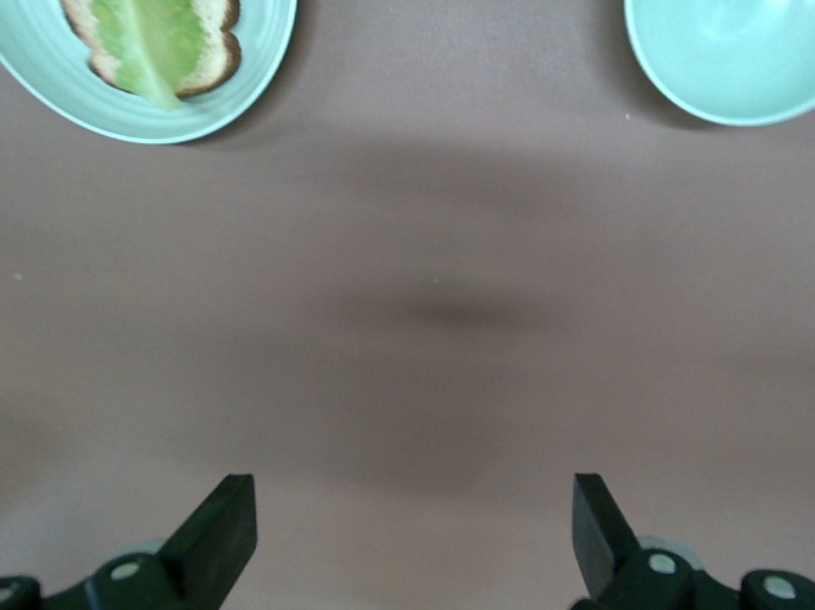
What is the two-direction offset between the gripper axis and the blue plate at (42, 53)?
240 mm left / 188 mm up
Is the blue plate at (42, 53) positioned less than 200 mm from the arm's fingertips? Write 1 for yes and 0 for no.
0
